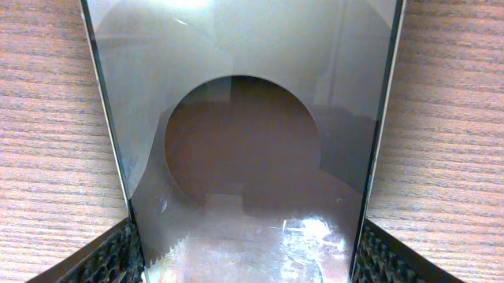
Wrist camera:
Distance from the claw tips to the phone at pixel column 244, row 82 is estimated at 56 millimetres.
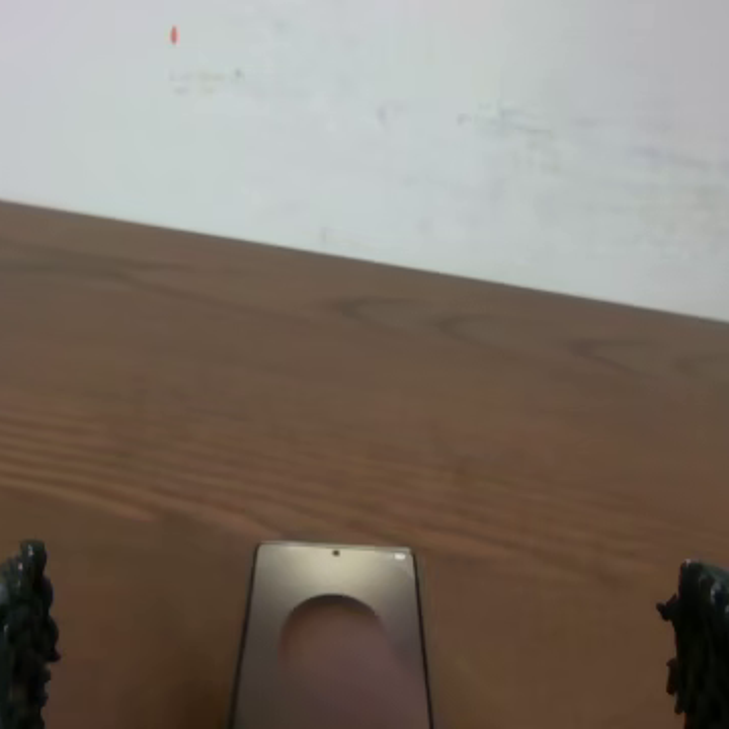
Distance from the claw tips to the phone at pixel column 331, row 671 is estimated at 199 millimetres.
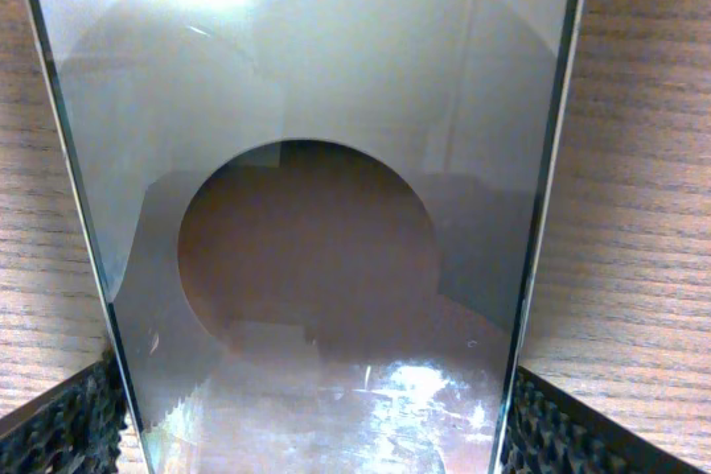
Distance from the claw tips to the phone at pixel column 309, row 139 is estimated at 56 millimetres.
